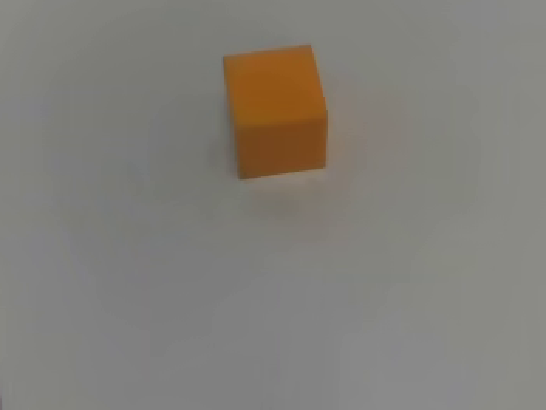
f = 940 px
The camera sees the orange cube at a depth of 37.4 centimeters.
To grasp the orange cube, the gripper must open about 3.8 centimeters.
